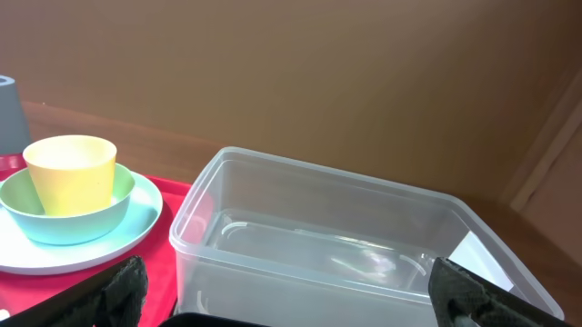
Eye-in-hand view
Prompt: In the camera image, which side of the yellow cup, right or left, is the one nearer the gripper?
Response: right

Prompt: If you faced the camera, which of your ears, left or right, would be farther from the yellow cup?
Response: left

